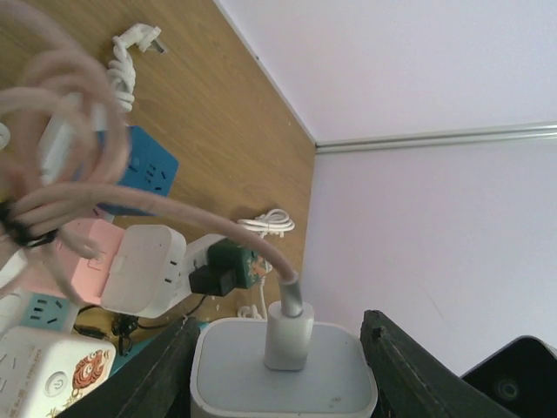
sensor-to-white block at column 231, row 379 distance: 80mm
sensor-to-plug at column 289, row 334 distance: 80mm
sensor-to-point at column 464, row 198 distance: 793mm
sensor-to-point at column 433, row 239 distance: 795mm
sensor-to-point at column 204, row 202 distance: 501mm
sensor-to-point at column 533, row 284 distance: 686mm
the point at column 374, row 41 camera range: 589mm
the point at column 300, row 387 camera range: 79mm
